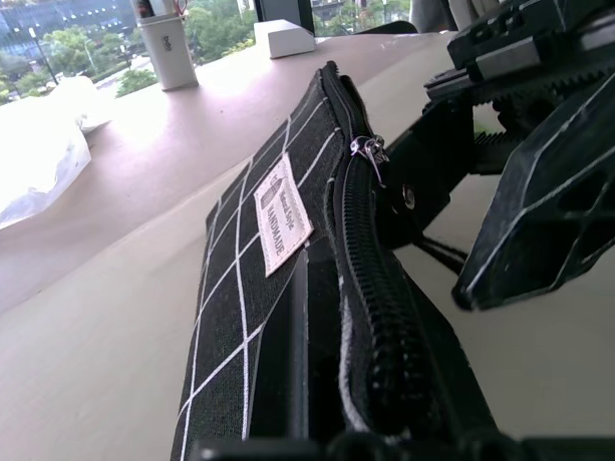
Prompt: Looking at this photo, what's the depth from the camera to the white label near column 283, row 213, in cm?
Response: 15.0 centimetres

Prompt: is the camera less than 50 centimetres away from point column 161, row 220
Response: yes

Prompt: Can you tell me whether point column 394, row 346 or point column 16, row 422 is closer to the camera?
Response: point column 394, row 346

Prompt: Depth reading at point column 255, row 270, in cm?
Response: 14.6 centimetres

